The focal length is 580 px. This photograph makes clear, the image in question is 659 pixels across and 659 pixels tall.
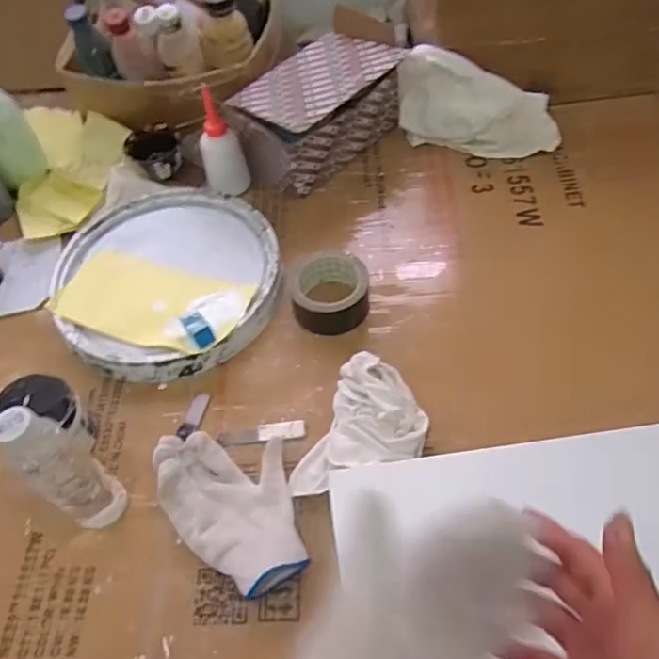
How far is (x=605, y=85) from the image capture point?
2.849ft

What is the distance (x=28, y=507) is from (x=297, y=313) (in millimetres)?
362

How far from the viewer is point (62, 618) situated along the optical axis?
0.55 m

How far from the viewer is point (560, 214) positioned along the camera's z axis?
792mm

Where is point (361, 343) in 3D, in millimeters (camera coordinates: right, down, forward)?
(40, 17, 713)

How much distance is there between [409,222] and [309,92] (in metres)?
0.22

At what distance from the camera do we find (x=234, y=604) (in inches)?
21.27

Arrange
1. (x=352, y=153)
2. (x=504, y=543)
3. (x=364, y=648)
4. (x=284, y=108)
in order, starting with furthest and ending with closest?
(x=352, y=153) > (x=284, y=108) > (x=504, y=543) > (x=364, y=648)

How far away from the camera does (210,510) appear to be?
0.57 metres

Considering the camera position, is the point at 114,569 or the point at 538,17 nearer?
the point at 114,569

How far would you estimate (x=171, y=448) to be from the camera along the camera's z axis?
60.5 centimetres

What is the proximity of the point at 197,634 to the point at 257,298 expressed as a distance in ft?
1.20

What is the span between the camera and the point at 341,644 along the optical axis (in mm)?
258

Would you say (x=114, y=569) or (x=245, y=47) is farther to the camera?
(x=245, y=47)

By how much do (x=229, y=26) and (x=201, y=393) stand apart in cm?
49.5

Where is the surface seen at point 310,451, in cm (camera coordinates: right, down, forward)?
(-2.1, 13.0, 61.8)

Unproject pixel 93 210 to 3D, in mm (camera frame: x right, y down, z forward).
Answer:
(-337, -170, 832)

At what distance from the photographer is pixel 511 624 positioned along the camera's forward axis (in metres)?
0.33

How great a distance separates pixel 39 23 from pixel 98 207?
0.41 m

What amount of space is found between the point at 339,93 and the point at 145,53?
28.3 centimetres

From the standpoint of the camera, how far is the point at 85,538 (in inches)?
23.04

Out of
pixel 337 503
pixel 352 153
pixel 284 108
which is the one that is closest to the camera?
pixel 337 503

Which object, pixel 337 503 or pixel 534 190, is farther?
pixel 534 190
